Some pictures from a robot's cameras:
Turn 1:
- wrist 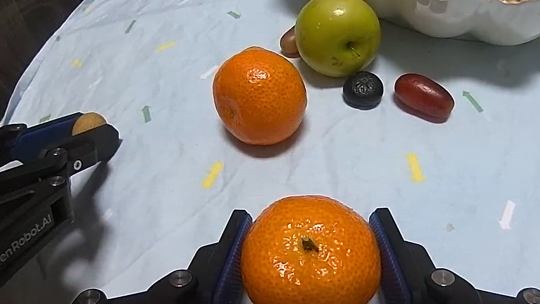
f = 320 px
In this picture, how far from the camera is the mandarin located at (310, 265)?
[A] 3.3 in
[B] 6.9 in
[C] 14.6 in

[A] 3.3 in

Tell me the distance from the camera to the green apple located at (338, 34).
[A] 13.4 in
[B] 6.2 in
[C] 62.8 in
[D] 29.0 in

[B] 6.2 in

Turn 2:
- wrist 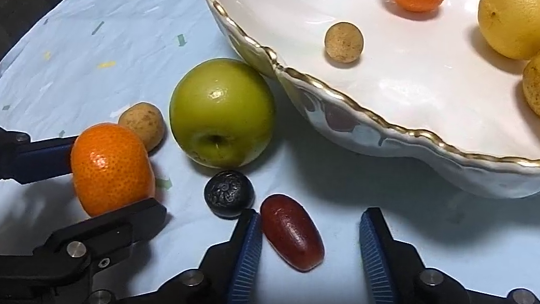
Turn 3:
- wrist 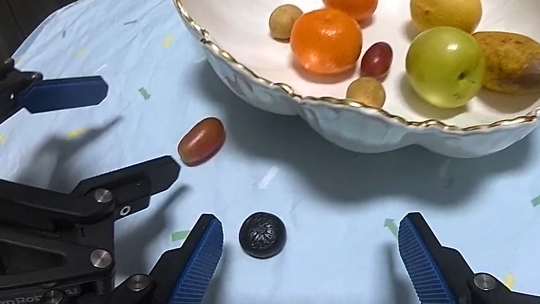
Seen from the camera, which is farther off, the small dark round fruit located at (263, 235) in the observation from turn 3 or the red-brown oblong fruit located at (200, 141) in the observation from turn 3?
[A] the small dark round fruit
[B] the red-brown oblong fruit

[B] the red-brown oblong fruit

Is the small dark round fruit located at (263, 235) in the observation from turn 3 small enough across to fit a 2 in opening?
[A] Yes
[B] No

[A] Yes

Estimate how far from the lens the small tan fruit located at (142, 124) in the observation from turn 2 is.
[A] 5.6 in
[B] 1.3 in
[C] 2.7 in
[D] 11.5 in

[A] 5.6 in

